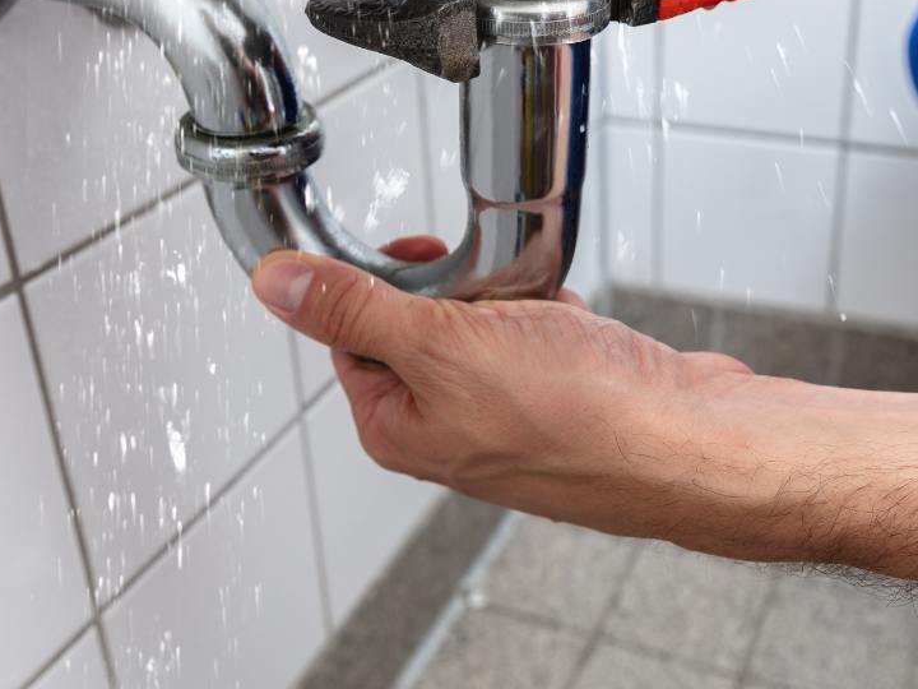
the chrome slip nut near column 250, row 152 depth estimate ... 17.3 inches.
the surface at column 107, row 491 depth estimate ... 21.4 inches.
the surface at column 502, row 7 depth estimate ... 16.2 inches.
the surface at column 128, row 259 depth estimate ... 21.2 inches.
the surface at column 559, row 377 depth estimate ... 18.6 inches.
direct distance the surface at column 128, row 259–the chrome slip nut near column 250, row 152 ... 4.7 inches.
